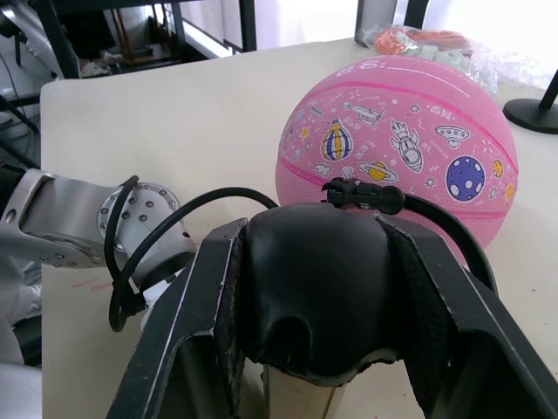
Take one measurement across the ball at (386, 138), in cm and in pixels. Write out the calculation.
True size ≈ 16.1 cm
Endpoints: (289, 118), (517, 166)
Apparent size = √((517 − 289)² + (166 − 118)²) = 233 px
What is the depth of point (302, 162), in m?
0.238
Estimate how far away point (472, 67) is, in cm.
54.9
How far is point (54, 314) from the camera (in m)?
0.274
